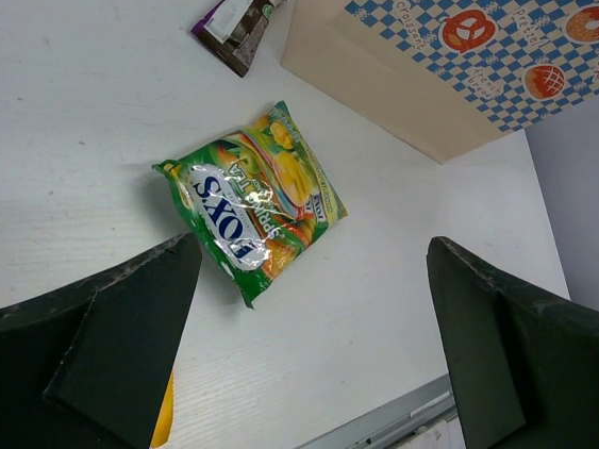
- Give me the fingertip distance to the green-yellow bag located at (254,199).
a. 6 inches
b. 8 inches
c. 13 inches
- b
